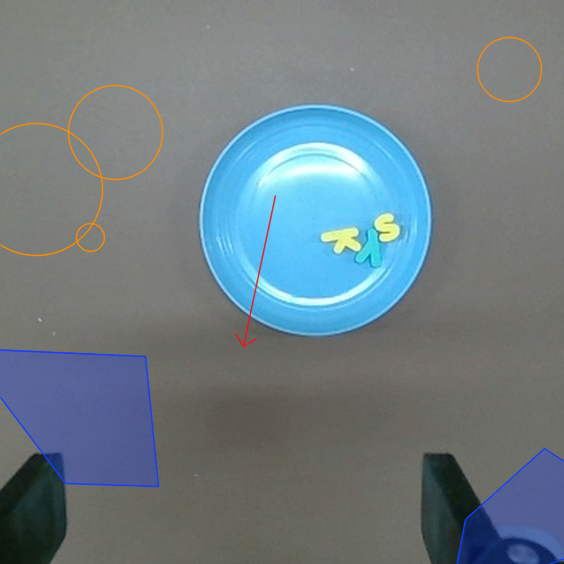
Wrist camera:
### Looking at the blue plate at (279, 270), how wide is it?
0.199 meters

